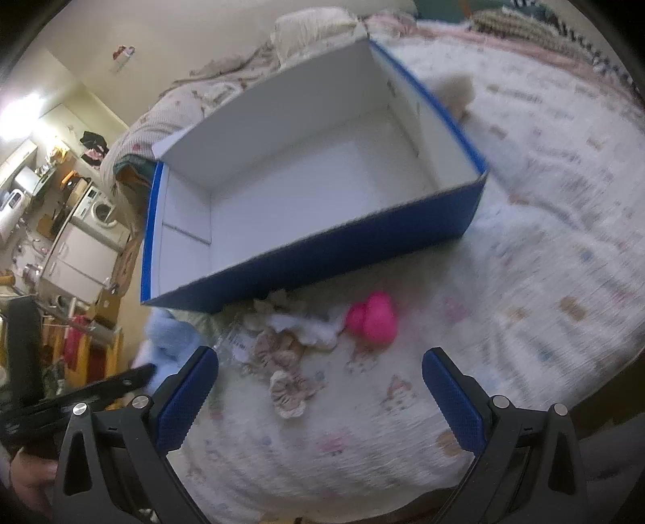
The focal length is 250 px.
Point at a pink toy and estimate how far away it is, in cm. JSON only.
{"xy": [373, 319], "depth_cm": 18.8}
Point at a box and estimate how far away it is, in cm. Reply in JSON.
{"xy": [334, 168], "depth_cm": 29.7}
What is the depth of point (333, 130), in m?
0.312
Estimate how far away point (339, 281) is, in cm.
25.4
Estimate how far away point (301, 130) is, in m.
0.311
